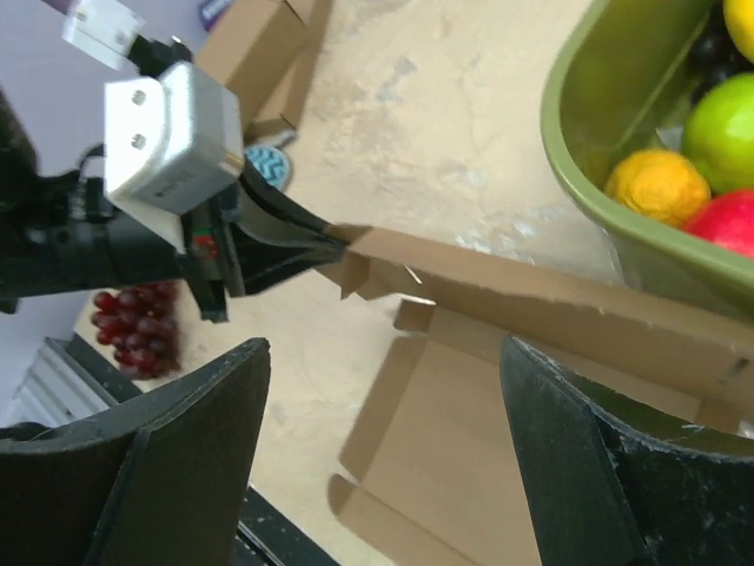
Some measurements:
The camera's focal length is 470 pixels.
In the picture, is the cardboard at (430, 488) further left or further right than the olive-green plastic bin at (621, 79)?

left

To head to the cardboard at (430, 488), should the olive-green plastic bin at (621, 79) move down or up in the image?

down

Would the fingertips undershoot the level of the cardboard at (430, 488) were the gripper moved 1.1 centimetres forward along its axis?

Yes.

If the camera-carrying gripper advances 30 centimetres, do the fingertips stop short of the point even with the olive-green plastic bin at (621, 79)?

No.

